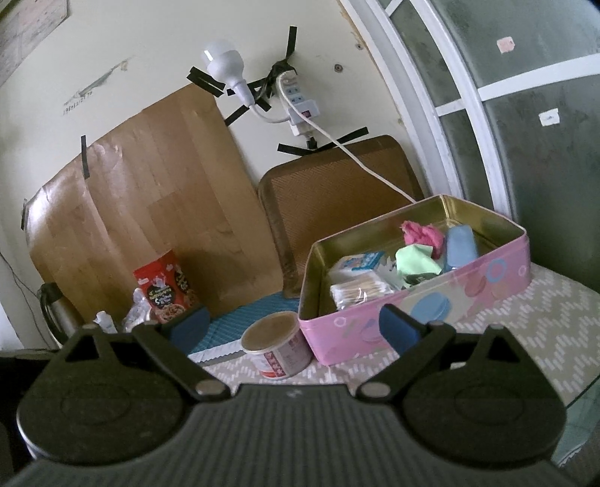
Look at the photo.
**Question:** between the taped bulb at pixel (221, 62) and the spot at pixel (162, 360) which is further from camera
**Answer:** The taped bulb at pixel (221, 62).

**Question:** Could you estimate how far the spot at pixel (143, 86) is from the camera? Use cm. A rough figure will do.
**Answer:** Approx. 55 cm.

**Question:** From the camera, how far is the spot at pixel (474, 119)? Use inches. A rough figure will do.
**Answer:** Approx. 15 in.

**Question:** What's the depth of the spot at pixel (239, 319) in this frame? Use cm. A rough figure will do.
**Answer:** Approx. 55 cm.

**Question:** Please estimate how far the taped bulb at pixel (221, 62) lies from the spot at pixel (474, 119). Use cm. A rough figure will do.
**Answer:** Approx. 49 cm.

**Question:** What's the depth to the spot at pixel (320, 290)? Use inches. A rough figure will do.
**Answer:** Approx. 18 in.

